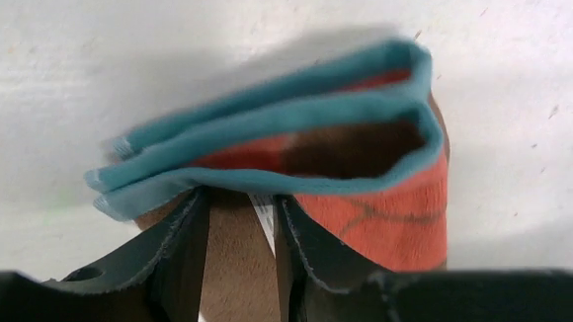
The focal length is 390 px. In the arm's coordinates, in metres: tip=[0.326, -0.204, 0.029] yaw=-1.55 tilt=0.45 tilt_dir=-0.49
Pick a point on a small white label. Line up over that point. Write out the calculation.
Small white label: pixel (262, 202)
Where the gripper would land: (242, 190)
Offset right in the image ≈ 0.010 m
Offset up in the image ≈ -0.013 m
Image right, in the arm's axes = (cos(yaw), sin(yaw)) = (cos(-1.55), sin(-1.55)) = (0.021, -1.000)
Image up, in the arm's axes = (-sin(yaw), cos(yaw)) = (1.000, 0.021)
Move = offset right × image right + offset up × image up = 0.010 × (0.021, -1.000) + (-0.013) × (1.000, 0.021) = (-0.013, -0.010) m
Target = tip + move = (0.326, -0.204) + (-0.013, -0.010) = (0.313, -0.214) m
Distance to move = √((-0.013)² + (-0.010)²) = 0.016 m
Lined up before moving (within 0.02 m)? 0.016 < 0.02, so yes
